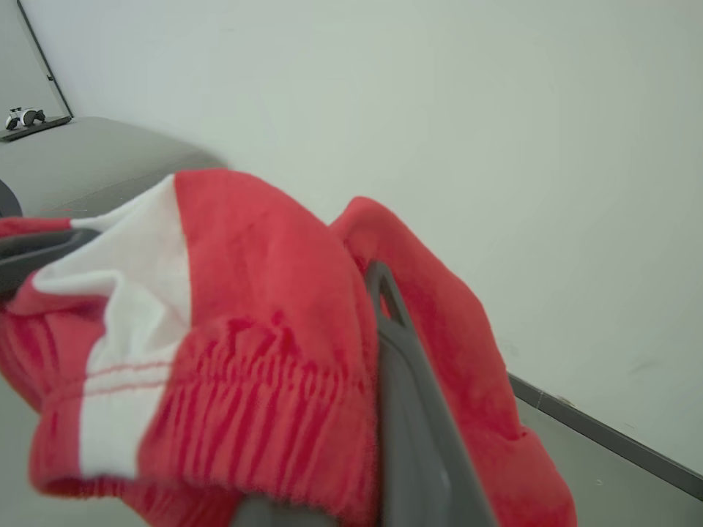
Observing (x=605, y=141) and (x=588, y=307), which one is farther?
(x=588, y=307)

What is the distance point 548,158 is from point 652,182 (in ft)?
0.35

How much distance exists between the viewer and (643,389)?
1.511 ft

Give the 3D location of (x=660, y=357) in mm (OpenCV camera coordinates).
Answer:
(371, 113, 426)

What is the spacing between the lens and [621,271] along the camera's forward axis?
419 millimetres

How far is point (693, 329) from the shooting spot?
0.39 metres

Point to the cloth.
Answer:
(242, 307)

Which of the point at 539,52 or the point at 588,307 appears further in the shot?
the point at 588,307

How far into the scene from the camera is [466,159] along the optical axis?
487mm

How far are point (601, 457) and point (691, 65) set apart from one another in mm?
540

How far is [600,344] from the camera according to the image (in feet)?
1.57

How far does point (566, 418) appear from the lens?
58.2 centimetres

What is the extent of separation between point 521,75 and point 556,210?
165 millimetres

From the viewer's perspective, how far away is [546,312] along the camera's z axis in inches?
20.50

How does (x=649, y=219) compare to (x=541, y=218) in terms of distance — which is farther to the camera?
(x=541, y=218)

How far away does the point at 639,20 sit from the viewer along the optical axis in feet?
1.02

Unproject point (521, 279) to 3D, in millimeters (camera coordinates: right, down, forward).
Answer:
(249, 23, 529)

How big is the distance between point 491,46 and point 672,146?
8.39 inches
